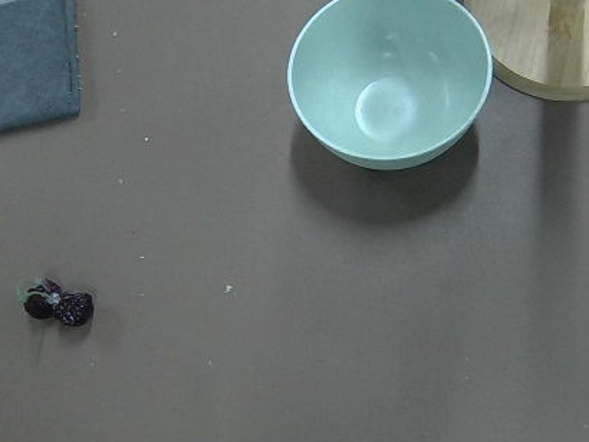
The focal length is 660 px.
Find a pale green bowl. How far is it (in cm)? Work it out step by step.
Location: (390, 63)
Opposite edges: (322, 141), (459, 4)
Apparent span = √((459 - 322)² + (141 - 4)²) = 194 px
Actual span ≈ 13.0 cm
Depth = focal length × actual span / apparent span = 660 × 13.0 / 194 = 44.2 cm
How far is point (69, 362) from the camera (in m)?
0.46
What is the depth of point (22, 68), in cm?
52.5
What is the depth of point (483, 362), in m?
0.43
